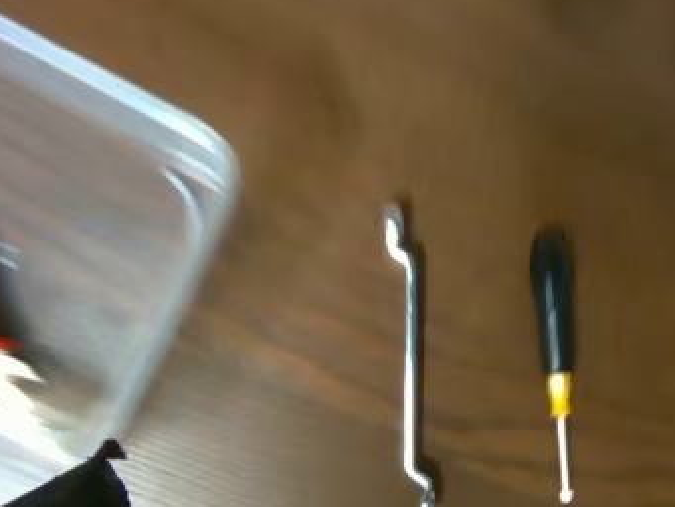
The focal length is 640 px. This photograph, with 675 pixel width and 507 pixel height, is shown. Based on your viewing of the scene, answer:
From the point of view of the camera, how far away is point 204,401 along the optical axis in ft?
1.122

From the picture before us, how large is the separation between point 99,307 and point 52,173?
2.78 inches

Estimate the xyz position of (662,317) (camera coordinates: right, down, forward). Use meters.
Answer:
(0.188, 0.037, 0.349)

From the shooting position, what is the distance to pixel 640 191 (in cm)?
35.2

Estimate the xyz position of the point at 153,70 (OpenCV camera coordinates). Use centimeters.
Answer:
(-9.2, -9.3, 34.8)

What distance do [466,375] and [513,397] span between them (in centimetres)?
3.0

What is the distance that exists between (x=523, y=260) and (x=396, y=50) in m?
0.134

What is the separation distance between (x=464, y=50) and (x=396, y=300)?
14.3 cm

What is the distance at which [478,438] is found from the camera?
0.344m

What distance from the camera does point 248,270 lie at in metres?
0.345

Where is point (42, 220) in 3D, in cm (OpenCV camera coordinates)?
(-14.4, -1.6, 34.2)

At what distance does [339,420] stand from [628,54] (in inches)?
10.39

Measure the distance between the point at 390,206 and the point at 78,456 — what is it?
0.203 metres

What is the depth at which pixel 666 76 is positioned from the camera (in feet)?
1.164

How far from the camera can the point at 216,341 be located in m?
0.343

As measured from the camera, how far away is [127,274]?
343 mm

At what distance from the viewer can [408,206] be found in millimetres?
348

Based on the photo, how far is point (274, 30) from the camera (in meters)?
0.351
